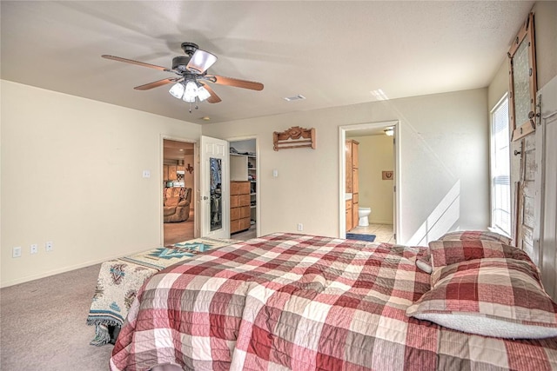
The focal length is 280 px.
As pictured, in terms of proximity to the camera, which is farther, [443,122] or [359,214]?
[359,214]

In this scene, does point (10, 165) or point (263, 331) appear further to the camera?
point (10, 165)

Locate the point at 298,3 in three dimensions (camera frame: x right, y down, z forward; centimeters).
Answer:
(13, -123, 186)

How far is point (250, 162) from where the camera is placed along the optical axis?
24.4 feet

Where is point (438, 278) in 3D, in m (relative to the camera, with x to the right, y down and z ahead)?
(0.78, 0.45, 1.35)

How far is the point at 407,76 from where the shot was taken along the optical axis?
3.19 m

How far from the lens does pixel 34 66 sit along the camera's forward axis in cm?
285

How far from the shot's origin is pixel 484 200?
11.9 ft

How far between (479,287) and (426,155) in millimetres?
3281

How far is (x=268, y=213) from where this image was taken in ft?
16.9

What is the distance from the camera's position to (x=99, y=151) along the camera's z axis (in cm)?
416

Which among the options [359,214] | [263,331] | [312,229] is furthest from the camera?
[359,214]

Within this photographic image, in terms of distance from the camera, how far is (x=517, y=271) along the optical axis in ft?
3.76

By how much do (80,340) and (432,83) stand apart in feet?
14.6

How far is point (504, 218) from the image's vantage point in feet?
10.1

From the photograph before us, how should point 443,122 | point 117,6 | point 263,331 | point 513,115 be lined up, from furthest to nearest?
1. point 443,122
2. point 513,115
3. point 117,6
4. point 263,331

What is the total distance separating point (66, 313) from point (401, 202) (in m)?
4.17

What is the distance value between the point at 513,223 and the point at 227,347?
259 cm

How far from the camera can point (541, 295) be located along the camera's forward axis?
0.99m

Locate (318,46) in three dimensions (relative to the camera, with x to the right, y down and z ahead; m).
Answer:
(0.35, -1.24, 2.47)

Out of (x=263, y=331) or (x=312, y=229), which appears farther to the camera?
(x=312, y=229)

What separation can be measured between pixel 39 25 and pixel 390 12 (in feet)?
8.61

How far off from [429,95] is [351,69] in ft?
5.26
